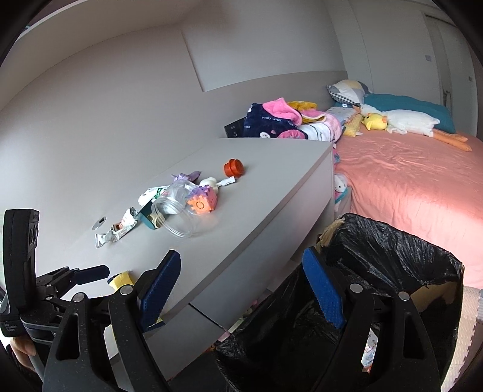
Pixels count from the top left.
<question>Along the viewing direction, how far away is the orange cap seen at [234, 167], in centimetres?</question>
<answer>39.6</answer>
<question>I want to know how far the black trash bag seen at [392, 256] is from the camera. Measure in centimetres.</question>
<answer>26.6</answer>
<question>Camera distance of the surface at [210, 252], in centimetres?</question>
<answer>26.3</answer>
